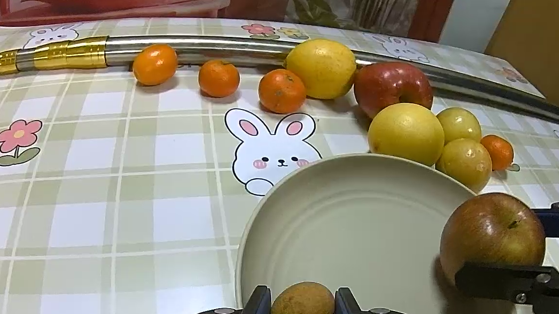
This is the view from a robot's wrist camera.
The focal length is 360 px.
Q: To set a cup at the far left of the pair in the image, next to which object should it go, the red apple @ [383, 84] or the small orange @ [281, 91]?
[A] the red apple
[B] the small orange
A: B
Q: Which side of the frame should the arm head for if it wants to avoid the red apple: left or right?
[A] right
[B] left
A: B
